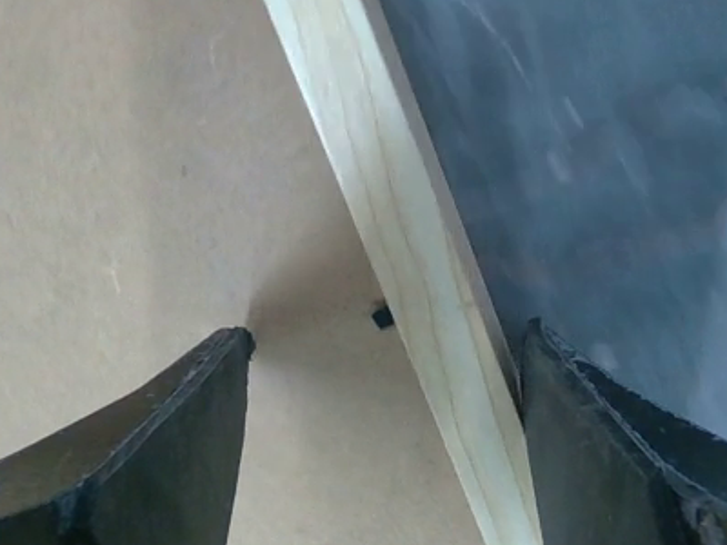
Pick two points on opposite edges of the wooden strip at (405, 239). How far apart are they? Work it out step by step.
True size ≈ 1.8 cm
Edges: (369, 254), (455, 220)
Size in the image = √((455 - 369)² + (254 - 220)²) = 92 px
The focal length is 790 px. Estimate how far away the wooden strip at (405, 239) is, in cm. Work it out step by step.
Distance from the camera = focal length · true size / size in the image = 790 · 1.8 / 92 = 15.5 cm
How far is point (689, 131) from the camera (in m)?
0.14
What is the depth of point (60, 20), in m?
0.15
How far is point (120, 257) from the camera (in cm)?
15.9
